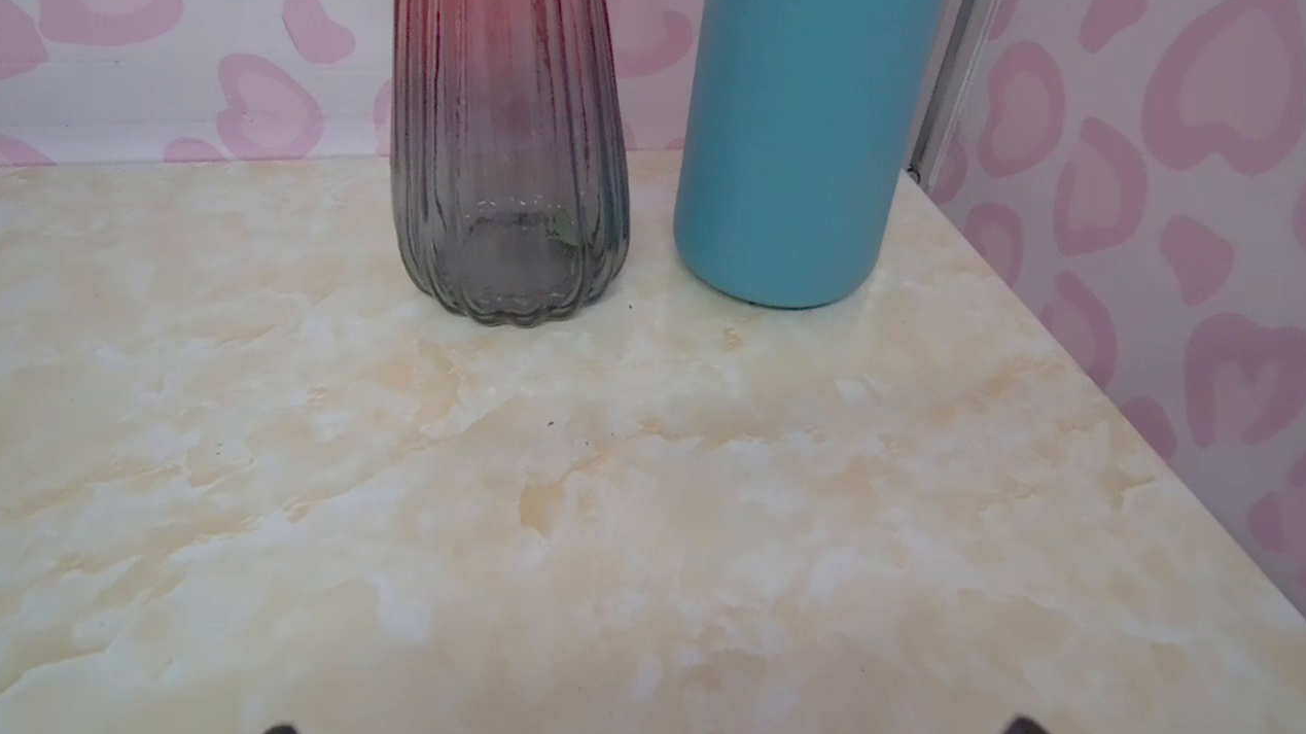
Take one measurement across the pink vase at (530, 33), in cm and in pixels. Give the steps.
Actual size ≈ 7.6 cm
Edges: (393, 39), (610, 31)
Size in the image = sqrt((610 - 393)^2 + (39 - 31)^2) = 217 px
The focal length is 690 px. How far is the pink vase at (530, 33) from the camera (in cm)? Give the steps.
Depth = focal length * actual size / size in the image = 690 * 7.6 / 217 = 24.2 cm
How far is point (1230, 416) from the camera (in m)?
0.307
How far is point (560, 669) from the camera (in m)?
0.196
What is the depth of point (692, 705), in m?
0.191
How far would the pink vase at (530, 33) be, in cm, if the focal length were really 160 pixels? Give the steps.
Depth = focal length * actual size / size in the image = 160 * 7.6 / 217 = 5.6 cm
